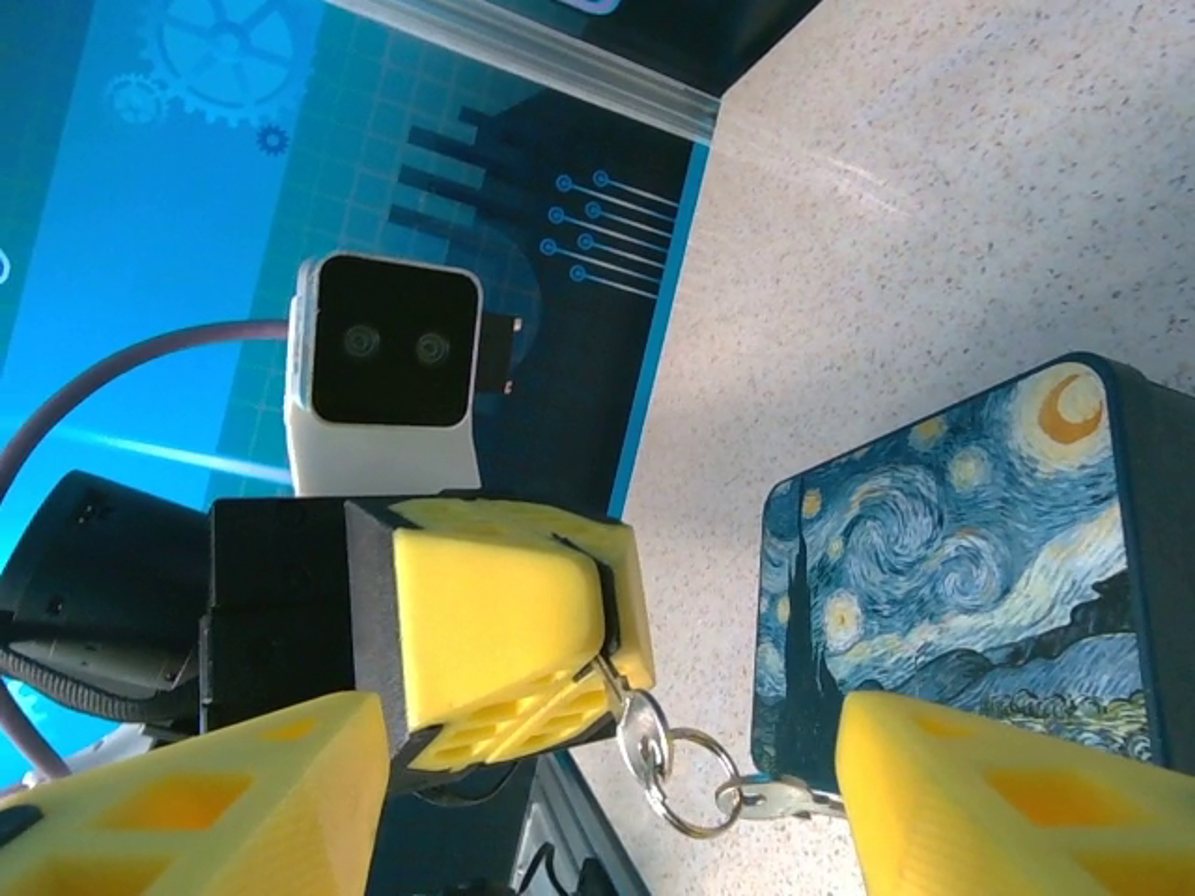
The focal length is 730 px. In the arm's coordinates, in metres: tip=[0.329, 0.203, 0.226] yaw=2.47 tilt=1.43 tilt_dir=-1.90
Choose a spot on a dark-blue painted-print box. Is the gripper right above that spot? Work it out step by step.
Dark-blue painted-print box: at (990, 560)
Going straight down, the gripper lands: right of the picture
Error right in the picture ~ -0.039 m
Error up in the picture ~ 0.086 m
Picture right, in the arm's axes = (cos(yaw), sin(yaw)) = (cos(2.47), sin(2.47)) = (-0.783, 0.622)
Picture up, in the arm's axes = (-sin(yaw), cos(yaw)) = (-0.622, -0.783)
Move = error right * picture right + error up * picture up = -0.039 * (-0.783, 0.622) + 0.086 * (-0.622, -0.783) = (-0.023, -0.092) m
New position = tip + move = (0.329, 0.203) + (-0.023, -0.092) = (0.306, 0.111) m
Length of the move = sqrt((-0.023)**2 + (-0.092)**2) = 0.095 m
Lined up (within 0.02 m)? 0.095 >= 0.02, so no
